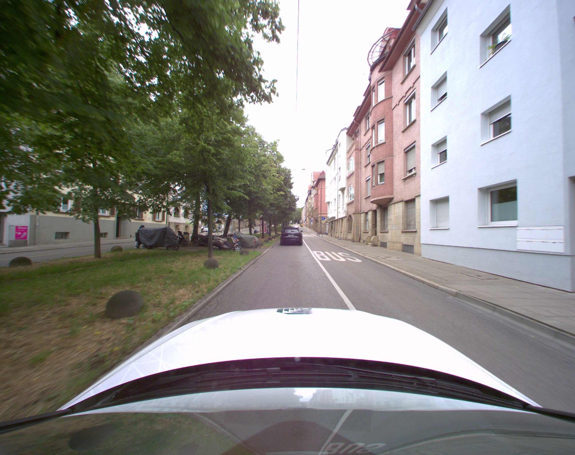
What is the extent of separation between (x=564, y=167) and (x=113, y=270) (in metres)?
12.2

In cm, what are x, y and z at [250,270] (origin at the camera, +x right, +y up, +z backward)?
(-147, -158, -771)

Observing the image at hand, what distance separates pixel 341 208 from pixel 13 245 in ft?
96.2

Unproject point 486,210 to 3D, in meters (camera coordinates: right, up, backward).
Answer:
(7.13, 0.55, -7.88)

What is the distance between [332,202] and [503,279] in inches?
1178

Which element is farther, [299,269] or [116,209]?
[116,209]

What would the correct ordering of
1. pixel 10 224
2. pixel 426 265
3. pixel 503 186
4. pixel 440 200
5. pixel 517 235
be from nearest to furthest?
1. pixel 517 235
2. pixel 503 186
3. pixel 426 265
4. pixel 440 200
5. pixel 10 224

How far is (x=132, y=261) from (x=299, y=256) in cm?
708

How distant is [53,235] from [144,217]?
32.9 ft

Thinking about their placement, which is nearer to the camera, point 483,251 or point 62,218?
point 483,251

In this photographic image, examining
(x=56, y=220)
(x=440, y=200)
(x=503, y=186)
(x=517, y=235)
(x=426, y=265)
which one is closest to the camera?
(x=517, y=235)

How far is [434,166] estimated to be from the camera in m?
10.4

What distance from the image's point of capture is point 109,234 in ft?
70.5

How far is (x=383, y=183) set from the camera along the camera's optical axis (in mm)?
15764

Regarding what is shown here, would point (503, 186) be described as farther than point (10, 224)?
No

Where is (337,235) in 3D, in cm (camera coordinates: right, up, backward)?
(677, -138, -3171)

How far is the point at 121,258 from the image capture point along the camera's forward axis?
341 inches

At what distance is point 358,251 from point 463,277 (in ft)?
24.5

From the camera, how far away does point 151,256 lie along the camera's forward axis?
8.53 meters

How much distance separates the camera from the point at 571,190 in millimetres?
5331

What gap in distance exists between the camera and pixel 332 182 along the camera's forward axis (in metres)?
36.3

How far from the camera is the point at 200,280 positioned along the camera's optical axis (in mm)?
5472

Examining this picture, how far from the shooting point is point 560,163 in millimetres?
5471
